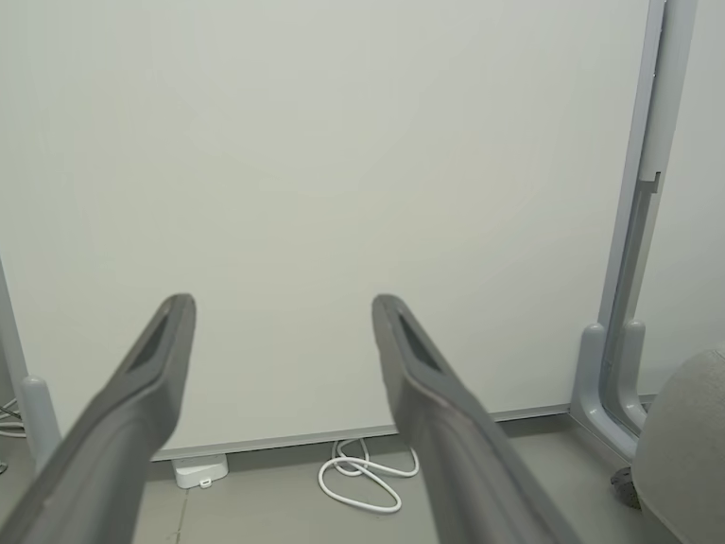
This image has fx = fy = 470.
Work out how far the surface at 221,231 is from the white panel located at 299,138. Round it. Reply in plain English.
Measured in 3D, the distance from the surface at 221,231 to the white panel located at 299,138 is 0.18 meters.
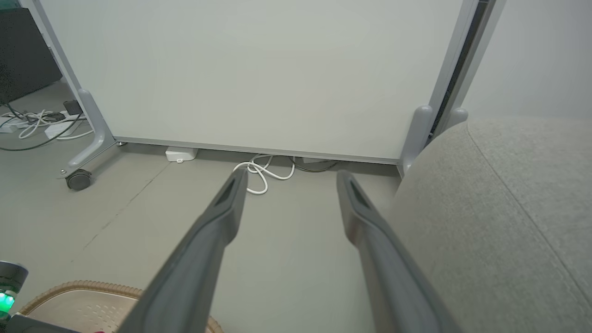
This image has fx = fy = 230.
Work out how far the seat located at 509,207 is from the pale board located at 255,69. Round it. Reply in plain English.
Measured in 3D, the distance from the seat located at 509,207 to the pale board located at 255,69 is 0.53 meters.
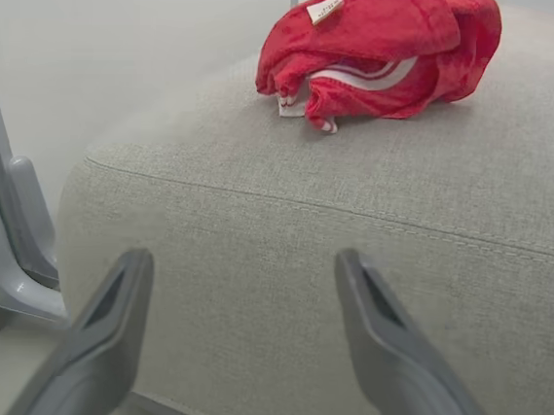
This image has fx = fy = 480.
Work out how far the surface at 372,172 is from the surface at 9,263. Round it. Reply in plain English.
Measured in 3D, the distance from the surface at 372,172 to the surface at 9,263 is 0.55 meters.
